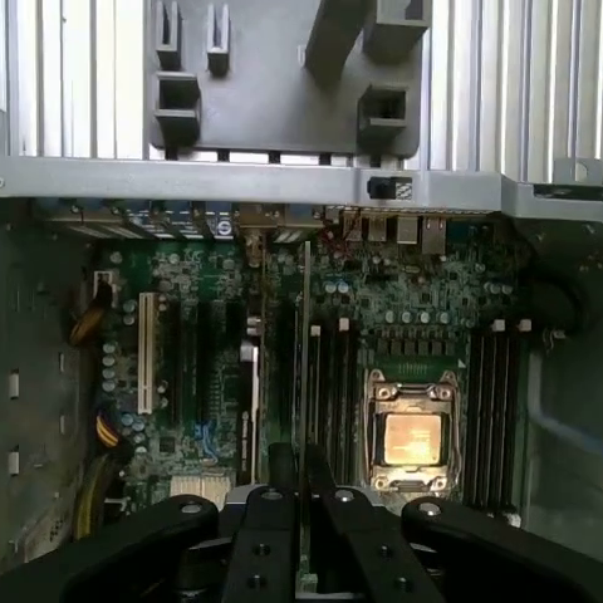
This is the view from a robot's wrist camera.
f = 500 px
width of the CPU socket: 7 centimetres
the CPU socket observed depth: 37 centimetres
